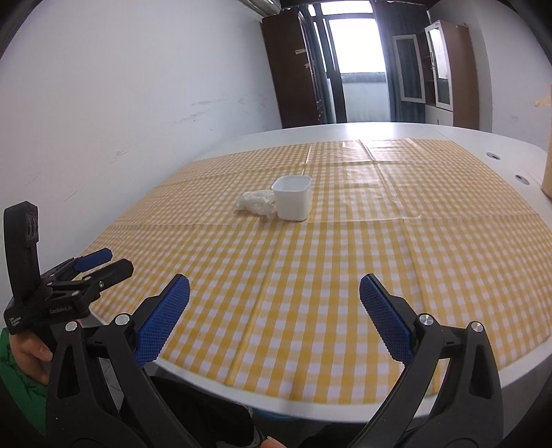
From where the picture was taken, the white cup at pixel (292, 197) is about 0.33 m away.
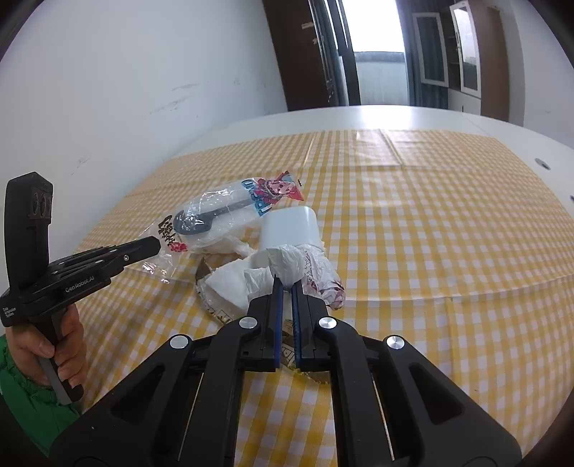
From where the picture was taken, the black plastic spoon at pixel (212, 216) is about 0.21 m away.
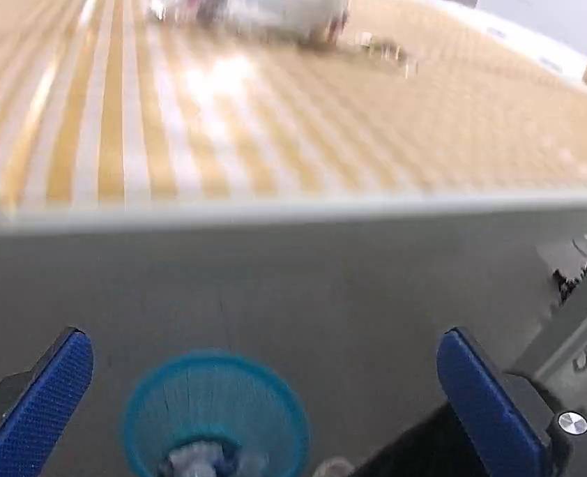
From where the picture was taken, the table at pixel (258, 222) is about 0.17 m away.
